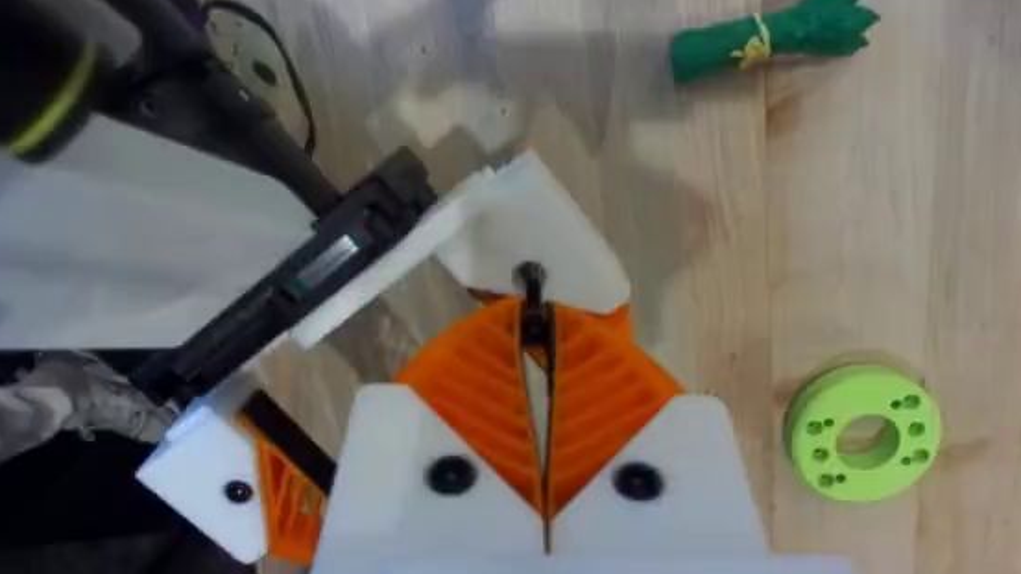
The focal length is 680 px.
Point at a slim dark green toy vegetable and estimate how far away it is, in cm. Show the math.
Position in the image: (818, 28)
Edge pixels: (670, 47), (876, 13)
Span in the image = sqrt((876 - 670)**2 + (47 - 13)**2) = 209 px
Real span ~ 9.9 cm
Distance = focal length * real span / span in the image = 680 * 9.9 / 209 = 32.2 cm
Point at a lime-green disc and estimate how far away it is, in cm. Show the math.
Position in the image: (861, 392)
Edge pixels: (787, 432), (940, 432)
Span in the image = 940 - 787 = 153 px
Real span ~ 9.0 cm
Distance = focal length * real span / span in the image = 680 * 9.0 / 153 = 40.0 cm
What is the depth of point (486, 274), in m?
0.21
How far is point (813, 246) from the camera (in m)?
0.39
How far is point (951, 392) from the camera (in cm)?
41.6
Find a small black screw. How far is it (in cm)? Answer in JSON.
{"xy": [639, 482], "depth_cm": 11.5}
